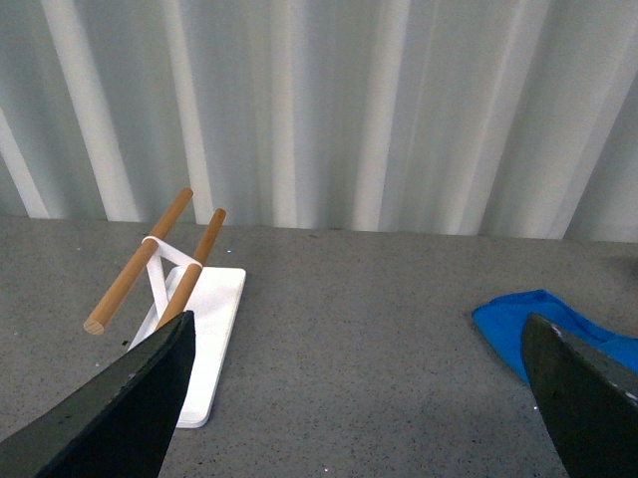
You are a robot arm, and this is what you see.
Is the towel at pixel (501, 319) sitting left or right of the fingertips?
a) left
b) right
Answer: b
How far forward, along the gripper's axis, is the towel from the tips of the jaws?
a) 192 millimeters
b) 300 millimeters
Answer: b
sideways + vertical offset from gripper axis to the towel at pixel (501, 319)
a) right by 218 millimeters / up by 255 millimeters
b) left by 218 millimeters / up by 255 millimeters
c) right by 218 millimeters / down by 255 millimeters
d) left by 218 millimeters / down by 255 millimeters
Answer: c
